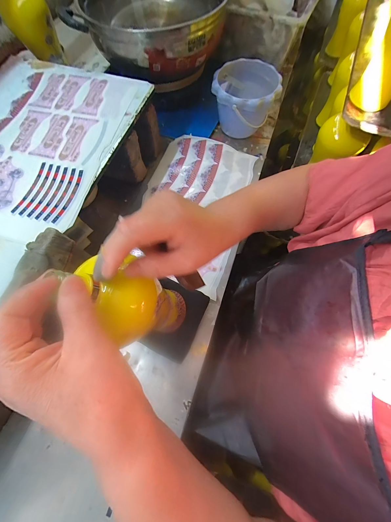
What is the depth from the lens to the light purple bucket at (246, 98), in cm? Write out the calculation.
Edge pixels: (244, 58), (244, 138)
Actual size across the view: about 20.6 cm
Size in the image = 138 - 58 = 80 px
Focal length: about 210 px
Distance = focal length * actual size / size in the image = 210 * 20.6 / 80 = 54.1 cm
